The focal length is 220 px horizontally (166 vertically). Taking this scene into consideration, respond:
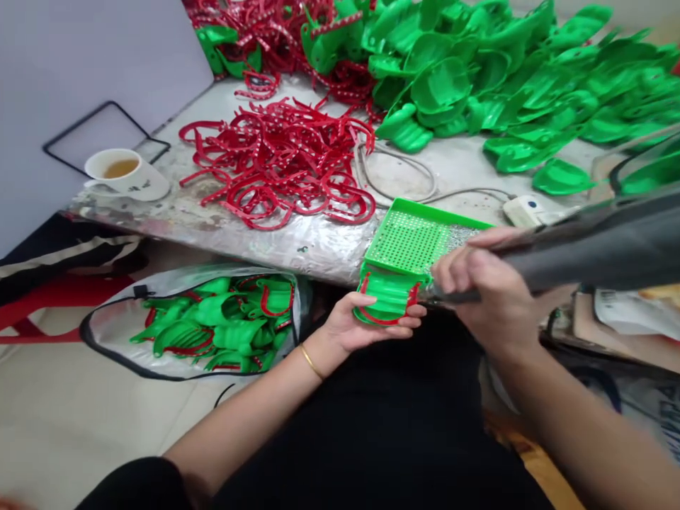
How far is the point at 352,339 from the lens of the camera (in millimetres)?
290

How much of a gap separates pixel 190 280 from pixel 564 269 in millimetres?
538

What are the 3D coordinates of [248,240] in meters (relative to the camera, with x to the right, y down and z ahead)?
(-0.148, -0.030, 0.350)

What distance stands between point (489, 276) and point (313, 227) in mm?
276

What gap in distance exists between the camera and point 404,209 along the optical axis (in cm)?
37.0

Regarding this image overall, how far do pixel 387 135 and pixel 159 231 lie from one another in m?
0.466

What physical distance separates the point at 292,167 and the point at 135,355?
53.4cm

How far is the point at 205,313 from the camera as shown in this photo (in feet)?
1.442

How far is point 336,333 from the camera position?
0.294 m

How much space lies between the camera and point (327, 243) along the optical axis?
1.184 ft

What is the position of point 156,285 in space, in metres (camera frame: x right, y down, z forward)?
(-0.379, 0.084, 0.435)

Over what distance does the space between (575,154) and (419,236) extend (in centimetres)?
46.6

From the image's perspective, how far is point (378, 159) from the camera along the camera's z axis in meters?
0.438

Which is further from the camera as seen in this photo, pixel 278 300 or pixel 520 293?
pixel 278 300

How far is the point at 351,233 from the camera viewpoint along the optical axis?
0.372 m

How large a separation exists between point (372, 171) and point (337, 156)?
8.5cm

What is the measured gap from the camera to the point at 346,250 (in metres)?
0.356

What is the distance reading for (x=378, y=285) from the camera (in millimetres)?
333

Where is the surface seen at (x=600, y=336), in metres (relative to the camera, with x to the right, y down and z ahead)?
(0.375, 0.157, 0.347)
